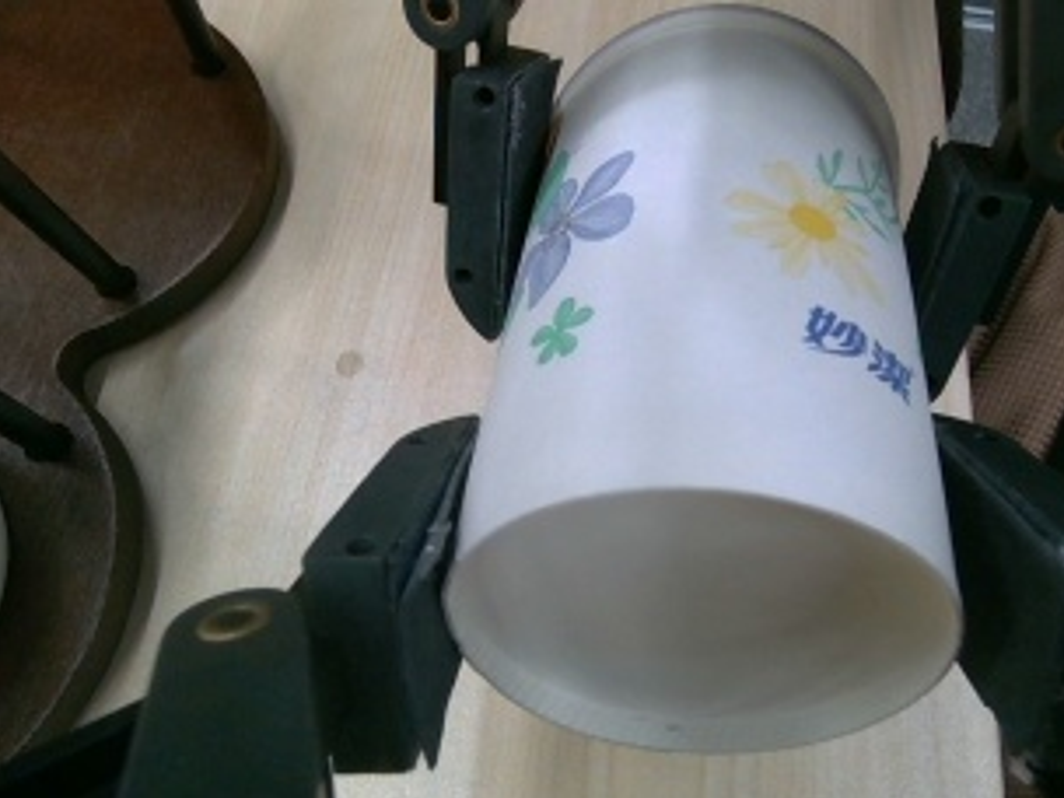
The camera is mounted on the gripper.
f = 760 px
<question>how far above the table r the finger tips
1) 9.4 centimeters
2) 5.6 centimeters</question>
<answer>2</answer>
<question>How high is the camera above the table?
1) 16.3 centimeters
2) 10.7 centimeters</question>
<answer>1</answer>
